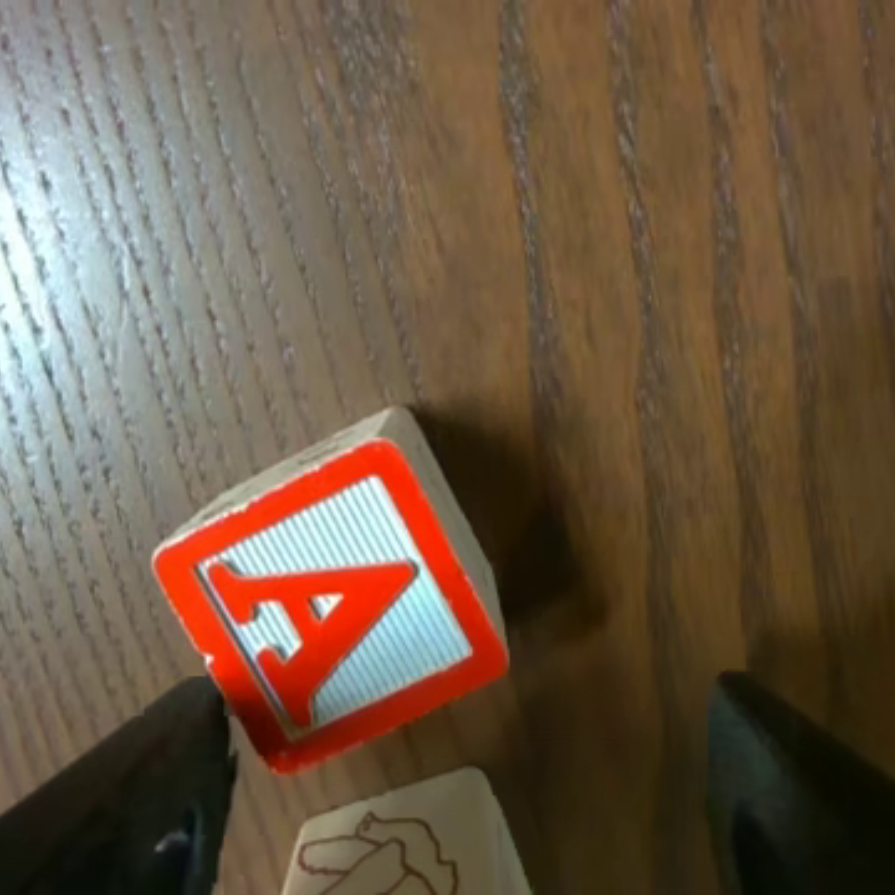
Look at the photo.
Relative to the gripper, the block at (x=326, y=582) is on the left.
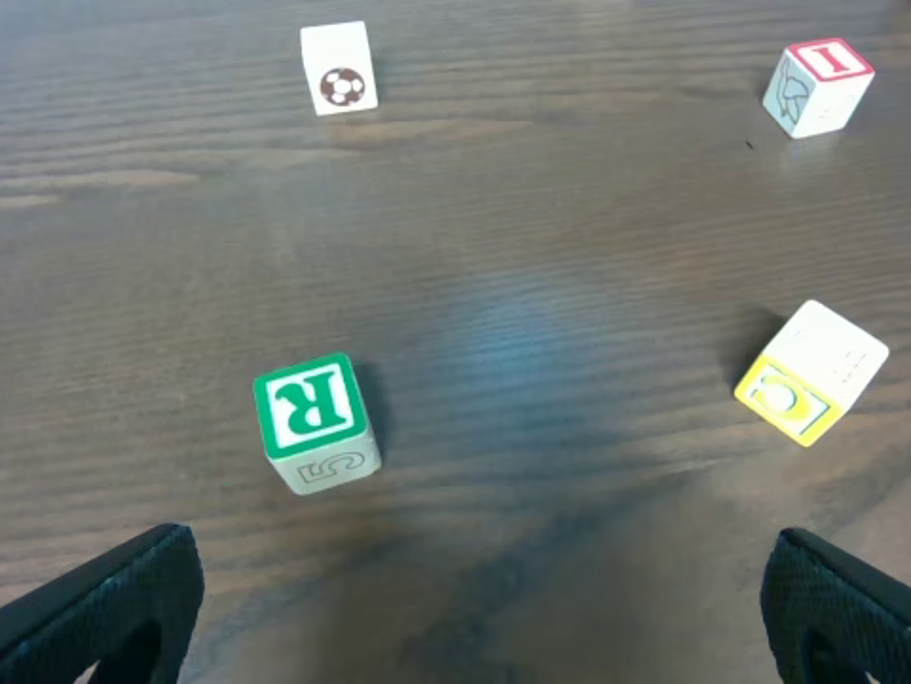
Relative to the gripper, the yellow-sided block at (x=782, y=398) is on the right.
